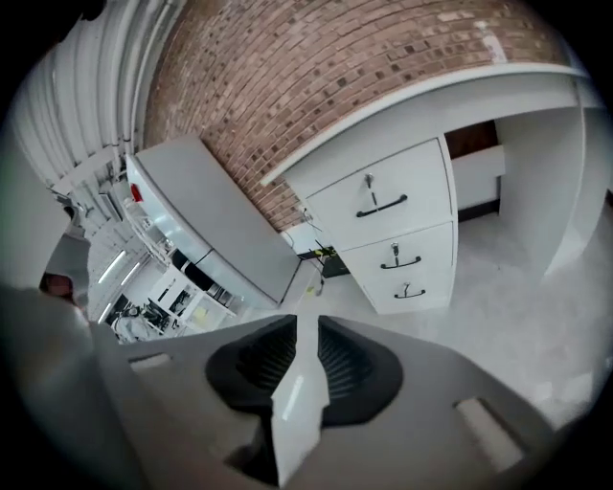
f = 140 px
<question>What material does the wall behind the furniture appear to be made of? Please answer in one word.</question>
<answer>Brick</answer>
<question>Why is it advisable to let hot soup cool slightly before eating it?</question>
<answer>Letting it cool slightly helps to prevent burns to the mouth and tongue.</answer>
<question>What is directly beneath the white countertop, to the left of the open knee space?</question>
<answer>A set of three drawers</answer>
<question>Say the depth of the grey cabinet at (212, 220). No need to be exact.</question>
<answer>88 cm</answer>
<question>Between the lock at (369, 179) and the spot at (426, 298), what's closest to the camera?</question>
<answer>the lock at (369, 179)</answer>
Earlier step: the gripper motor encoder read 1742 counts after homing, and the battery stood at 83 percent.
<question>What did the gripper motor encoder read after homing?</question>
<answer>1742 counts</answer>
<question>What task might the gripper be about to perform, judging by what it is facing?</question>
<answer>Possibly opening a drawer</answer>
